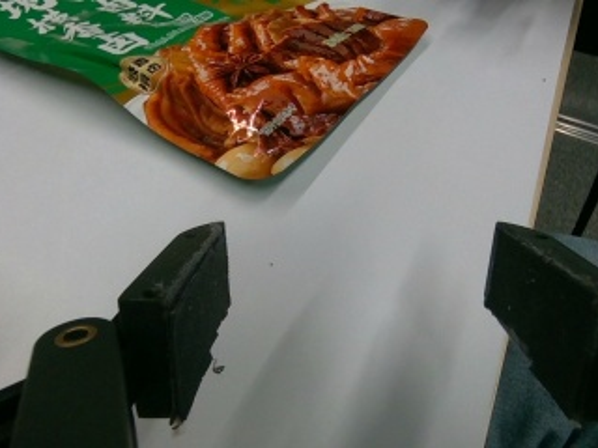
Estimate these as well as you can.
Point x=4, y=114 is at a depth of 20 centimetres.
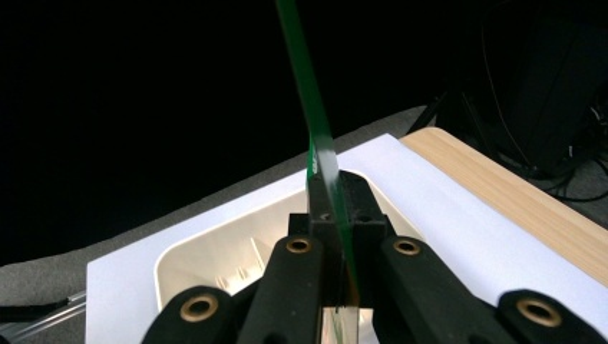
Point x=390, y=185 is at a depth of 46 centimetres.
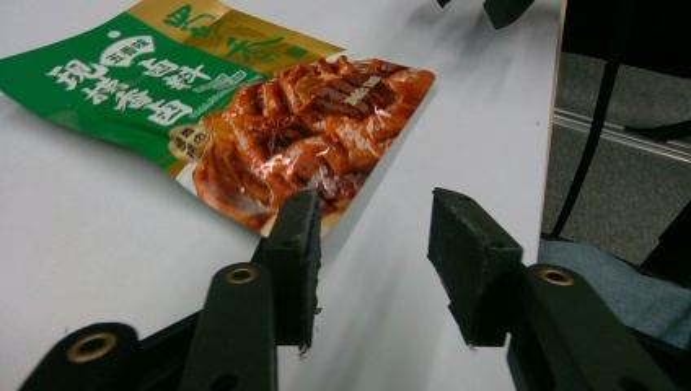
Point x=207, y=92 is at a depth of 22 centimetres.
